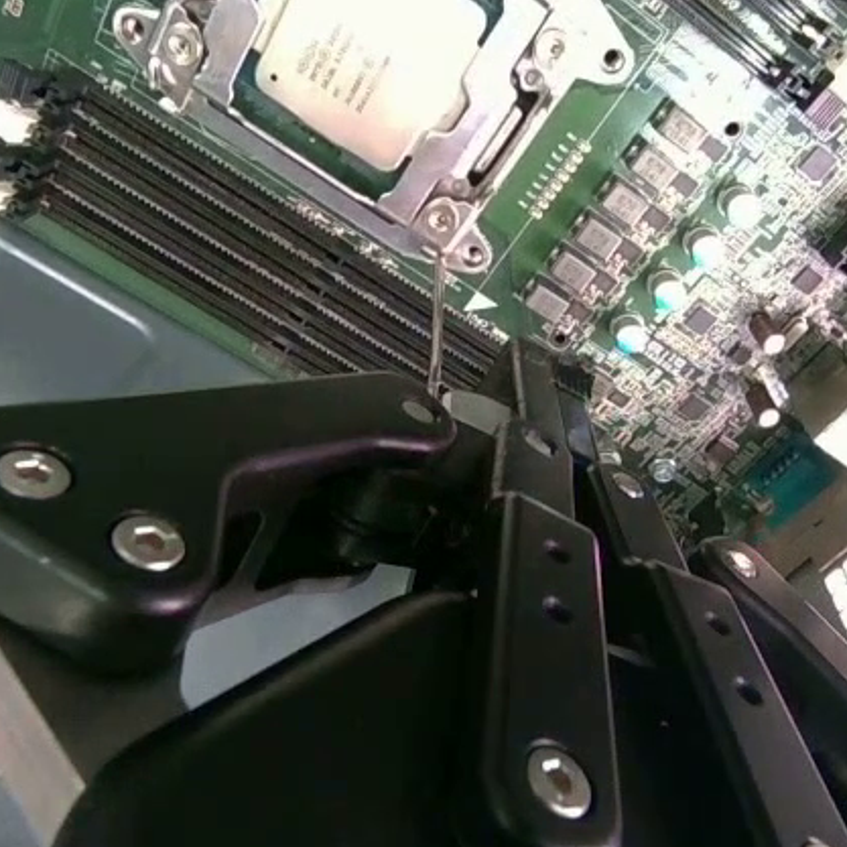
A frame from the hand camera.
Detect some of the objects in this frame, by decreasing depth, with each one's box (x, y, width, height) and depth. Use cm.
1. black memory slot: [45, 167, 337, 205], 21.9 cm
2. black memory slot: [55, 152, 372, 224], 21.1 cm
3. black memory slot: [61, 134, 368, 240], 20.9 cm
4. black memory slot: [41, 191, 314, 183], 20.3 cm
5. black memory slot: [75, 87, 423, 289], 19.7 cm

